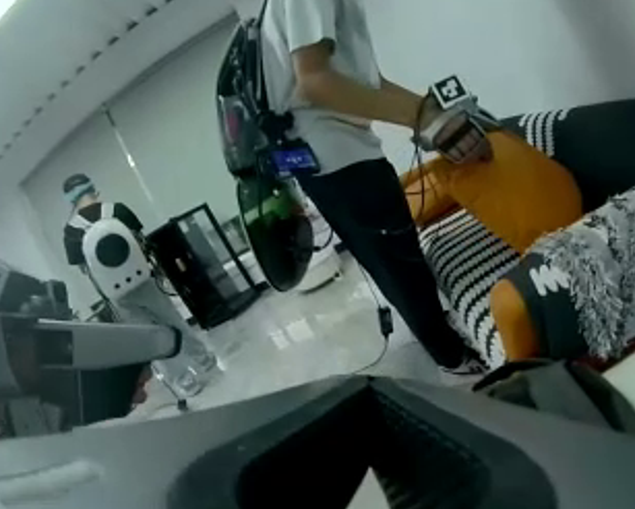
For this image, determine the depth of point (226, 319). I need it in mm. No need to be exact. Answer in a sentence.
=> I'd estimate 2887 millimetres.
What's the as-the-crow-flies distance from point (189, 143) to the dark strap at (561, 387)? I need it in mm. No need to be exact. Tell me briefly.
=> Around 3302 millimetres.
